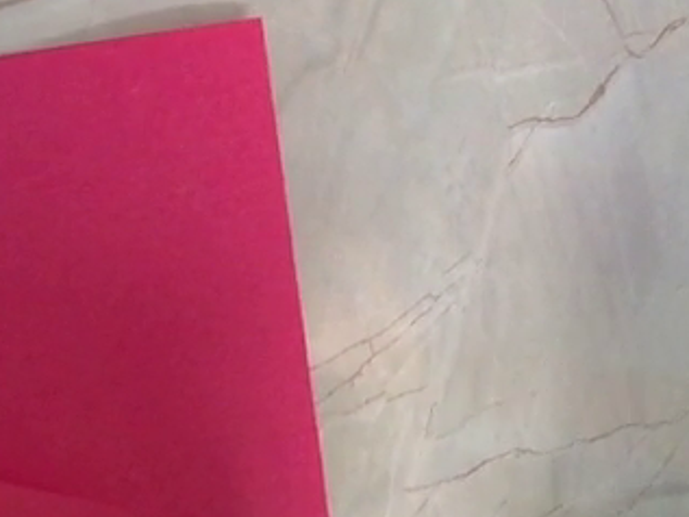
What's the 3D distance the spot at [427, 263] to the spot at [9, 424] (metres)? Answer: Close to 0.060 m.
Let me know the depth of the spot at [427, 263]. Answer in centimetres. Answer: Roughly 11.5 cm.
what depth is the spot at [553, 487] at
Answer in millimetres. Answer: Looks like 148 mm.
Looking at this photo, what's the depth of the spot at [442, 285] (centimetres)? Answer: It's roughly 11.8 cm from the lens.
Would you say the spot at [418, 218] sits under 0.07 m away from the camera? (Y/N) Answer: N
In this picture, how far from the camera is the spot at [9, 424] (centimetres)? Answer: It's about 7.3 cm away.
